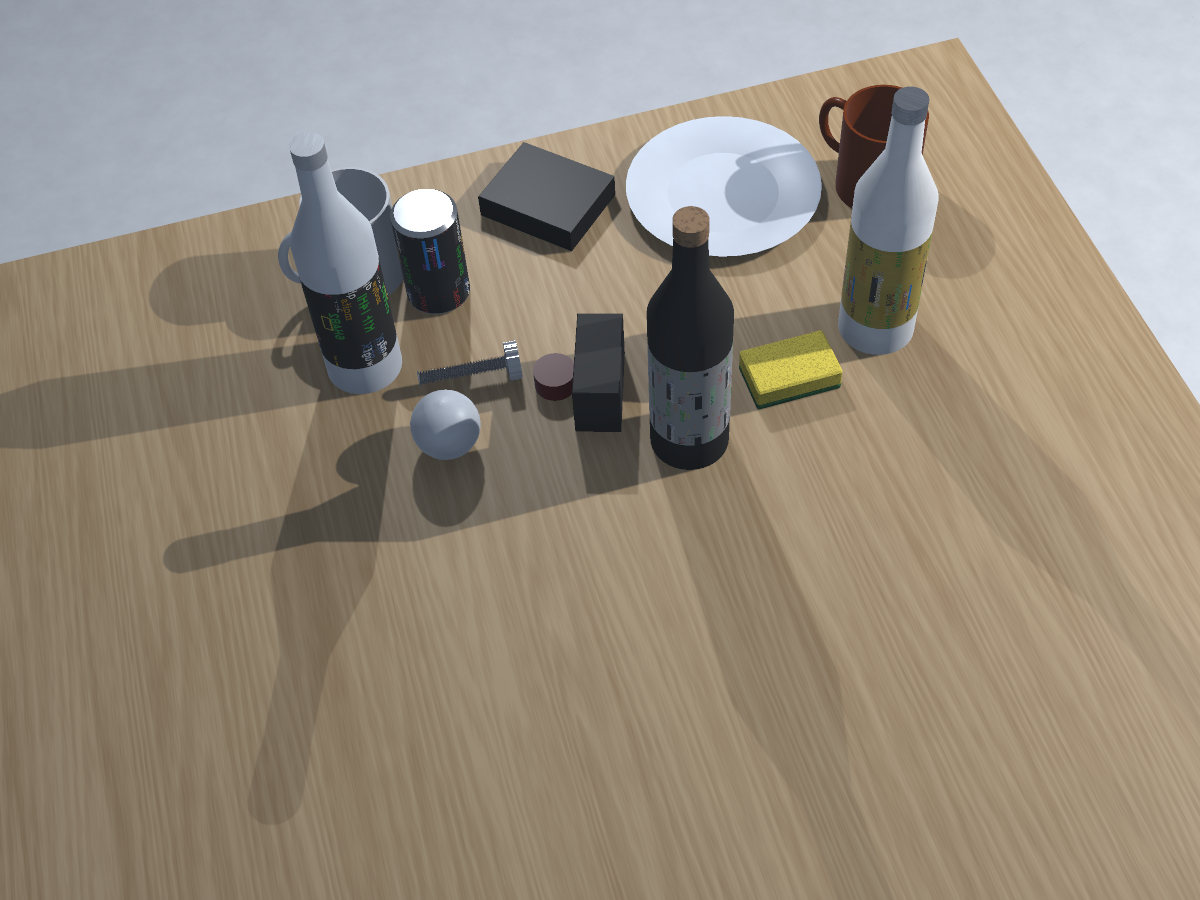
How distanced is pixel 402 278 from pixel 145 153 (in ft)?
4.176

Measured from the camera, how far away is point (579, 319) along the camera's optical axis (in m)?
1.520

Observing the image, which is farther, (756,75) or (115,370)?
(756,75)

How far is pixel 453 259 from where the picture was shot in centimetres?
155.7

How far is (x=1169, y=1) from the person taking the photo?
283.7 cm

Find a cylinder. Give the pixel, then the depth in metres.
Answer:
(554, 376), 1.530 metres

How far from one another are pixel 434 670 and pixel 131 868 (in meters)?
0.296

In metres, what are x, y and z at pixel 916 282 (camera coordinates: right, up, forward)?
(0.301, 0.159, 1.484)

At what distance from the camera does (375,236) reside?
1558 mm

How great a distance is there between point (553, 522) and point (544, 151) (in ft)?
1.517

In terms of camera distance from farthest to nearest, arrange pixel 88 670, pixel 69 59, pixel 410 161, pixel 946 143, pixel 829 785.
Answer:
pixel 69 59, pixel 410 161, pixel 946 143, pixel 88 670, pixel 829 785

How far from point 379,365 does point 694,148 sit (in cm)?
45.1

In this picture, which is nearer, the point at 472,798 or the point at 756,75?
the point at 472,798

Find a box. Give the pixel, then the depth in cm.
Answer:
(547, 196), 166.2 cm

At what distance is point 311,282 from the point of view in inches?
56.24

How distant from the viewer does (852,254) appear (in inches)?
58.02

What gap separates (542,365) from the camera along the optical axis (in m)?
1.538

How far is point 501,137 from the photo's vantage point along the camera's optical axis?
8.878 feet

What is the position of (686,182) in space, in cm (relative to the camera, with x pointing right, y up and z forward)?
(9.4, 29.1, 170.2)
